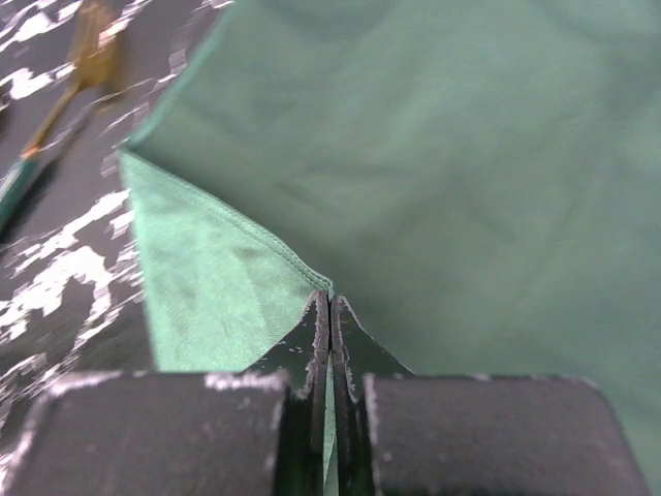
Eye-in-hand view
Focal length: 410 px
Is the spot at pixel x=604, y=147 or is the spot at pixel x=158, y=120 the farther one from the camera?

the spot at pixel x=158, y=120

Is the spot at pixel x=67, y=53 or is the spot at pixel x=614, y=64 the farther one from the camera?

the spot at pixel x=67, y=53

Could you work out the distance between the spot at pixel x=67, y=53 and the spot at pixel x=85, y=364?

around 0.203m

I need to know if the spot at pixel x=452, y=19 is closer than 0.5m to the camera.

yes

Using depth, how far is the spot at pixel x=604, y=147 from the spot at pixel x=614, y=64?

around 0.046m

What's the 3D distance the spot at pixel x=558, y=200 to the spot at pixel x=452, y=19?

around 0.118m

